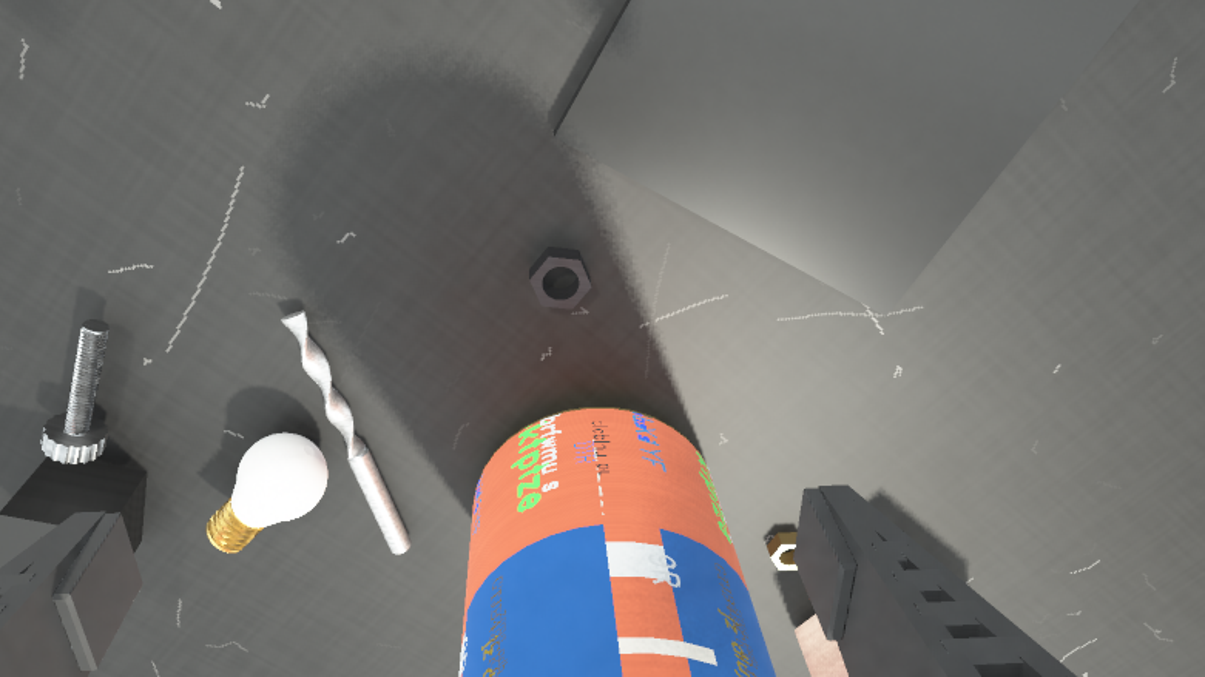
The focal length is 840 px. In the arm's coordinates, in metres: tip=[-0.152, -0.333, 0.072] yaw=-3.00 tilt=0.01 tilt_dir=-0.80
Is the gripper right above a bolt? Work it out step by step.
Bolt: at (79, 421)
Where the gripper would land: (490, 283)
Gap right in the picture ≈ -0.102 m
Gap up in the picture ≈ -0.031 m
Picture right, in the arm's axes = (cos(yaw), sin(yaw)) = (cos(-3.00), sin(-3.00)) = (-0.990, -0.141)
Picture up, in the arm's axes = (-sin(yaw), cos(yaw)) = (0.141, -0.990)
Move = gap right * picture right + gap up * picture up = -0.102 * (-0.990, -0.141) + (-0.031) * (0.141, -0.990) = (0.097, 0.045) m
Goal = tip + move = (-0.152, -0.333) + (0.097, 0.045) = (-0.055, -0.288) m
Length of the move = sqrt(0.097^2 + 0.045^2) = 0.107 m
Lined up (within 0.02 m)? 0.107 >= 0.02, so no
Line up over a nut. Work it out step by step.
Nut: at (565, 293)
Where the gripper would land: (490, 283)
Gap right in the picture ≈ 0.018 m
Gap up in the picture ≈ -0.002 m
Picture right, in the arm's axes = (cos(yaw), sin(yaw)) = (cos(-3.00), sin(-3.00)) = (-0.990, -0.141)
Picture up, in the arm's axes = (-sin(yaw), cos(yaw)) = (0.141, -0.990)
Move = gap right * picture right + gap up * picture up = 0.018 * (-0.990, -0.141) + (-0.002) * (0.141, -0.990) = (-0.018, -0.001) m
Goal = tip + move = (-0.152, -0.333) + (-0.018, -0.001) = (-0.170, -0.334) m
Length of the move = sqrt((-0.018)^2 + (-0.001)^2) = 0.018 m
Lined up already (within 0.02 m)? 0.018 < 0.02, so yes
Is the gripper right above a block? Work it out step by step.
Block: at (67, 497)
Where the gripper would land: (490, 283)
Gap right in the picture ≈ -0.108 m
Gap up in the picture ≈ -0.048 m
Picture right, in the arm's axes = (cos(yaw), sin(yaw)) = (cos(-3.00), sin(-3.00)) = (-0.990, -0.141)
Picture up, in the arm's axes = (-sin(yaw), cos(yaw)) = (0.141, -0.990)
Move = gap right * picture right + gap up * picture up = -0.108 * (-0.990, -0.141) + (-0.048) * (0.141, -0.990) = (0.100, 0.063) m
Goal = tip + move = (-0.152, -0.333) + (0.100, 0.063) = (-0.052, -0.270) m
Length of the move = sqrt(0.100^2 + 0.063^2) = 0.118 m
Lined up (within 0.02 m)? 0.118 >= 0.02, so no
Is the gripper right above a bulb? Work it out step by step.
Bulb: at (269, 489)
Where the gripper would land: (490, 283)
Gap right in the picture ≈ -0.055 m
Gap up in the picture ≈ -0.044 m
Picture right, in the arm's axes = (cos(yaw), sin(yaw)) = (cos(-3.00), sin(-3.00)) = (-0.990, -0.141)
Picture up, in the arm's axes = (-sin(yaw), cos(yaw)) = (0.141, -0.990)
Move = gap right * picture right + gap up * picture up = -0.055 * (-0.990, -0.141) + (-0.044) * (0.141, -0.990) = (0.048, 0.051) m
Goal = tip + move = (-0.152, -0.333) + (0.048, 0.051) = (-0.104, -0.282) m
Length of the move = sqrt(0.048^2 + 0.051^2) = 0.070 m
Lined up (within 0.02 m)? 0.070 >= 0.02, so no
